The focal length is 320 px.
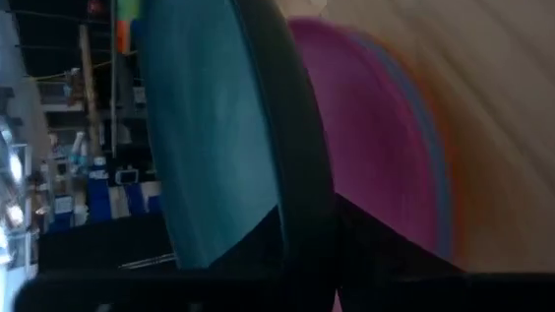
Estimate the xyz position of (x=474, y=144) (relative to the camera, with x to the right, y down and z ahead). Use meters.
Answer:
(0.119, -0.007, 0.186)

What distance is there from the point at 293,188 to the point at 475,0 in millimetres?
183

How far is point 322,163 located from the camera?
79 millimetres

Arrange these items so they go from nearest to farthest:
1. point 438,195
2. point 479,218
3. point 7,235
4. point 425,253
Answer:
point 425,253
point 438,195
point 479,218
point 7,235

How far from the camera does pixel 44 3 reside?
11.302ft

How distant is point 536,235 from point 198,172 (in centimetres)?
20.0

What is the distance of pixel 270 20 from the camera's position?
3.43 inches

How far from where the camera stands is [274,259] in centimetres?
6.3

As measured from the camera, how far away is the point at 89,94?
136.88 inches

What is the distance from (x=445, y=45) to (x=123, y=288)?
220 millimetres

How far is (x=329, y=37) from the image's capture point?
0.194m

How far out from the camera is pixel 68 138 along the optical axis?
3.670 m

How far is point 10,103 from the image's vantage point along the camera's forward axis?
3.512 m

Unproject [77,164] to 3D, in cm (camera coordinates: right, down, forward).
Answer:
(-229.4, 10.3, 371.7)

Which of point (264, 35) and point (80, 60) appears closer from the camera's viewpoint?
point (264, 35)

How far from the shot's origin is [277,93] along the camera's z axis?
7.7 centimetres

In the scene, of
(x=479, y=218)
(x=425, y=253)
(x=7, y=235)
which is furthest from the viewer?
(x=7, y=235)

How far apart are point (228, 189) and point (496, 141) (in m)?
0.155

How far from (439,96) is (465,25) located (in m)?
0.045

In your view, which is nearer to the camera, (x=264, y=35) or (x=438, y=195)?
(x=264, y=35)

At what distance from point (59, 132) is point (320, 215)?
4338mm

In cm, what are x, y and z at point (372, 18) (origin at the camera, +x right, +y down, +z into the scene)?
(7.3, -10.6, 24.1)

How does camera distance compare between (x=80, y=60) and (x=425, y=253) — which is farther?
(x=80, y=60)
